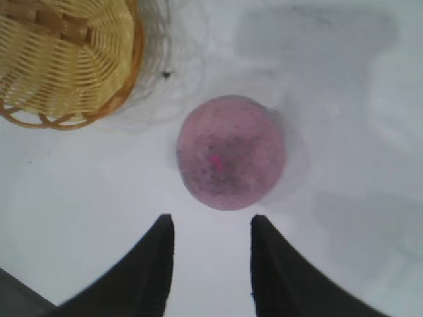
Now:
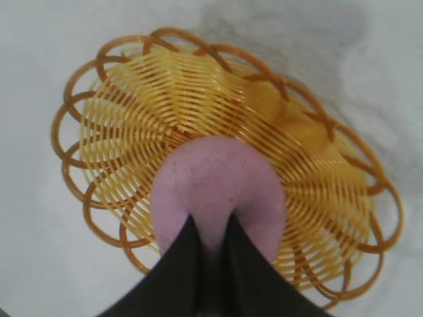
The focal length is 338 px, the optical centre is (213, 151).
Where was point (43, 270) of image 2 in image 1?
out of view
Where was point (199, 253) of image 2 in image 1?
on the gripper
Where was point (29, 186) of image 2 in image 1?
out of view
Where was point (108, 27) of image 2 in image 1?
out of view
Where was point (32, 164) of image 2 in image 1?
out of view
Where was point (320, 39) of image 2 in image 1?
out of view
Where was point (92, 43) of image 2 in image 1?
out of view
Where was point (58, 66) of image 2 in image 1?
out of view
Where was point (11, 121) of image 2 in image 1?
out of view
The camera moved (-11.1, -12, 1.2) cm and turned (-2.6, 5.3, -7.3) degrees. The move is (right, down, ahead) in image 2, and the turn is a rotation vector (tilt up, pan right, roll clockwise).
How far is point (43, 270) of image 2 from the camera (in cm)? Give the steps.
Match in image 1: out of view, so can't triangulate
Depth by eye: about 28.5 cm
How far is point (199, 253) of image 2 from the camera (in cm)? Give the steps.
Match in image 1: it moves with the camera, so can't triangulate
Depth by eye: about 9.6 cm
